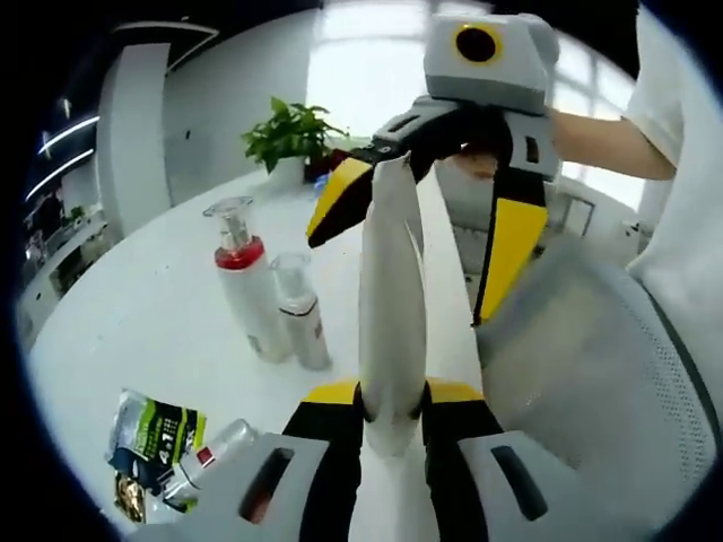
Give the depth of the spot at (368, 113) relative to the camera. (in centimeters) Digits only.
177.7
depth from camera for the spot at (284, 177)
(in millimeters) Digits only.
802
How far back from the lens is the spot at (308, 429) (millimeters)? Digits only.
67
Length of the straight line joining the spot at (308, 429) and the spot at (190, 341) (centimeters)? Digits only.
27.8
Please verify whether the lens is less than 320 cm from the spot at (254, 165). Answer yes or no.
Yes.
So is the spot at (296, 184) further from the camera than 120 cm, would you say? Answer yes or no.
No.
